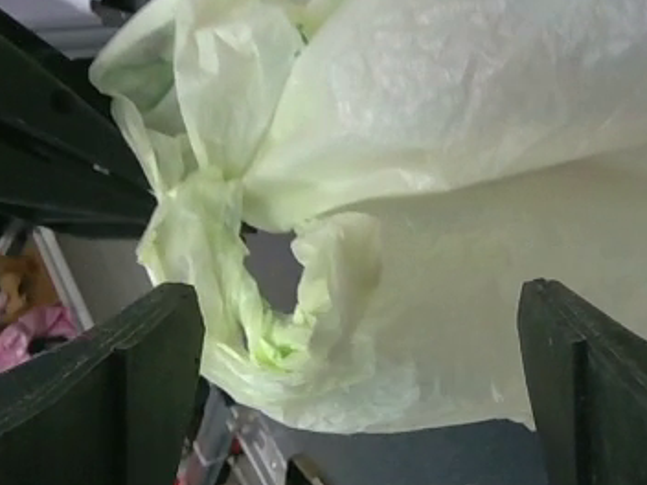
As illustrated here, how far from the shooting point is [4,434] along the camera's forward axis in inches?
2.99

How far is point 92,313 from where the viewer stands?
2.171m

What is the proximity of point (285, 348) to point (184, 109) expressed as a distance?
0.087 metres

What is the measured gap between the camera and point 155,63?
0.866 feet

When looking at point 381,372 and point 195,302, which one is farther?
point 381,372

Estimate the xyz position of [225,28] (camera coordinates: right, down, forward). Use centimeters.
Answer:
(-3.1, -6.7, 22.6)

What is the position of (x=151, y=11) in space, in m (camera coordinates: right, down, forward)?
(-0.060, -0.081, 0.254)

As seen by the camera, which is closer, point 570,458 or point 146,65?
point 570,458

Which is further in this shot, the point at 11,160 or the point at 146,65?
the point at 146,65

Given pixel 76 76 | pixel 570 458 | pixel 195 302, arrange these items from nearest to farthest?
pixel 570 458, pixel 195 302, pixel 76 76

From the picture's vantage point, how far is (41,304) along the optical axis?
6.970 feet

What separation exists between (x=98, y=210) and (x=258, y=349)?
0.096 metres

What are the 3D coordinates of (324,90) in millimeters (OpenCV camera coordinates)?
(0, -43, 201)

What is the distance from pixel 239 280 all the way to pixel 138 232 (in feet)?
0.280

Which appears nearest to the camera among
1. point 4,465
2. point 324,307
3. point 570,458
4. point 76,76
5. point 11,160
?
point 4,465

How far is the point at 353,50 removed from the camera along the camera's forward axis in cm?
19.3

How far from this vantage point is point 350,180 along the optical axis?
20.7 cm

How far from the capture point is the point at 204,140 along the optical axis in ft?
0.762

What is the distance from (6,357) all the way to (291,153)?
1.980 meters

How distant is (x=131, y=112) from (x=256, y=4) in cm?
6.2

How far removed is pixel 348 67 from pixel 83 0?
1.050 feet

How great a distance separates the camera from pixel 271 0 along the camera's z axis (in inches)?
9.12

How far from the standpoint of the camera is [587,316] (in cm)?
11.1
